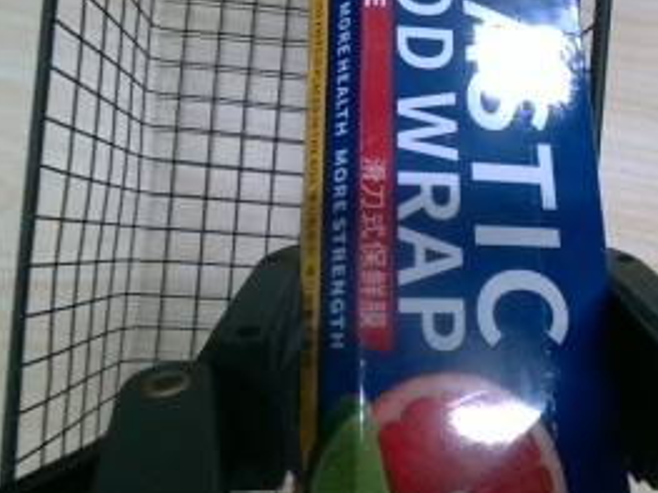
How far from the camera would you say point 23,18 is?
0.222 metres

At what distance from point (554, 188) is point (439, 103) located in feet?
0.078

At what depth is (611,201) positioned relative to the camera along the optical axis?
0.731 ft

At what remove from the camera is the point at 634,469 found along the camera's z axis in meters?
0.077

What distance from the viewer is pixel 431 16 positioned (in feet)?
0.309

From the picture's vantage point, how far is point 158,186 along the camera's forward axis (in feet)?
0.723

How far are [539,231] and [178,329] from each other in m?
0.169

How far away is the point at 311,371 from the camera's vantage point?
8.2cm

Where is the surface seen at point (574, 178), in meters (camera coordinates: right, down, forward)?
(0.041, -0.011, 0.087)

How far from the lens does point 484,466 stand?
0.075 meters

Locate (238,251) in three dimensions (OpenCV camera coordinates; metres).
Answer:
(-0.035, 0.002, 0.222)

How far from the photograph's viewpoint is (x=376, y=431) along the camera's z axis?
0.249 ft

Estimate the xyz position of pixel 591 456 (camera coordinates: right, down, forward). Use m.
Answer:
(0.039, 0.031, 0.076)

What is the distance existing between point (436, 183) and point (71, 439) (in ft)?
0.636

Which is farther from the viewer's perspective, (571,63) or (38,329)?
(38,329)

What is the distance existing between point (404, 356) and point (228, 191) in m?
0.156

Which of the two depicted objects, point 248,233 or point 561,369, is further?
point 248,233

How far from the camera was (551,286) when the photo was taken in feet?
0.268

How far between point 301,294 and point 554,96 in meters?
0.055

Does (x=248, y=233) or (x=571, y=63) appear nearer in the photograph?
(x=571, y=63)

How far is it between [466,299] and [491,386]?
0.044 feet
